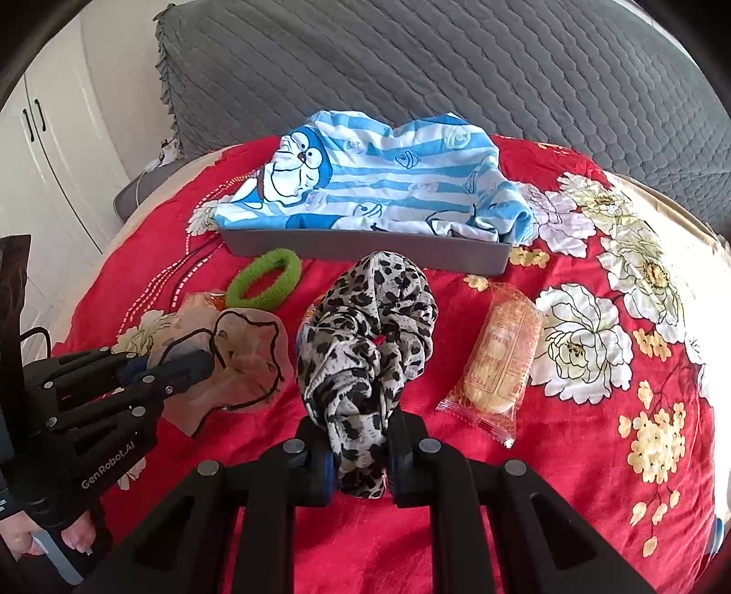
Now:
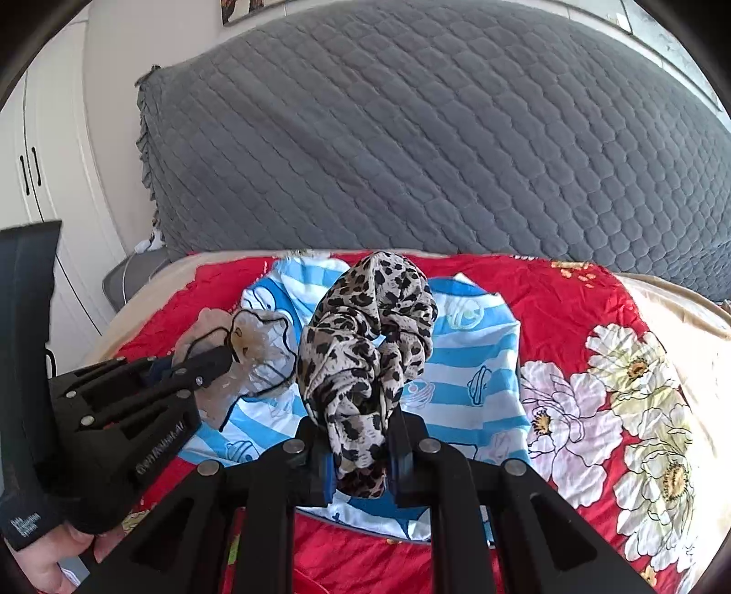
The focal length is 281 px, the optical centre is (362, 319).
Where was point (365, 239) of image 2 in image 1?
hidden
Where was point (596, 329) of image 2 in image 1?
[566, 176]
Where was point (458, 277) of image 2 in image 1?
[448, 114]
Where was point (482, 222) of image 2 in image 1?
[471, 112]
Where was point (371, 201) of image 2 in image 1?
[377, 93]
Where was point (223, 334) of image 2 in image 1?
moved
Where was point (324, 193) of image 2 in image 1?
[337, 88]
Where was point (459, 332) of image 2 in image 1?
[451, 152]
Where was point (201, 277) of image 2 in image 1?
[227, 155]
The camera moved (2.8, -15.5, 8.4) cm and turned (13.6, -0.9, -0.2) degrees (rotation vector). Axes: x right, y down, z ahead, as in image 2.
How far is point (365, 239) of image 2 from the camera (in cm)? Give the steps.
In image 1: hidden, so can't triangulate
Estimated depth ≈ 54.0 cm
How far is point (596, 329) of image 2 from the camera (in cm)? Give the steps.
In image 1: (566, 176)
Lens distortion: too large to triangulate
Estimated depth ≈ 25.9 cm
